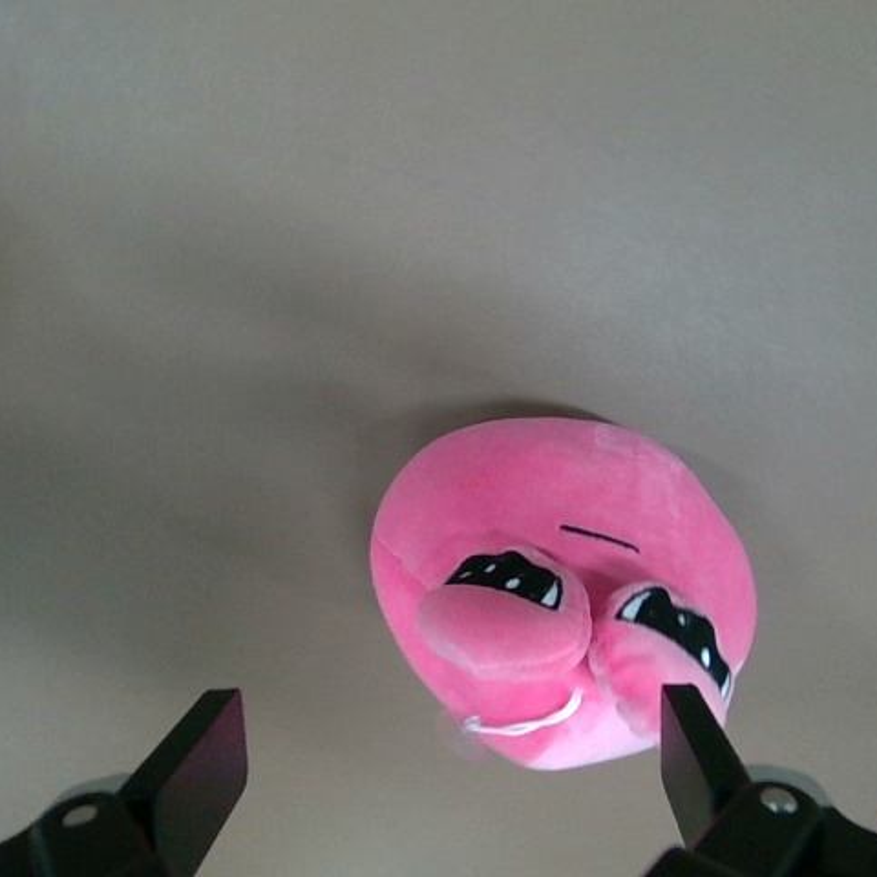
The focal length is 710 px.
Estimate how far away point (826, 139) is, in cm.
35.4
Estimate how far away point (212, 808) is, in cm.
13.3
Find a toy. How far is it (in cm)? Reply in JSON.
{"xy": [558, 585], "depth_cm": 24.7}
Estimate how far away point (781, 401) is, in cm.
38.3
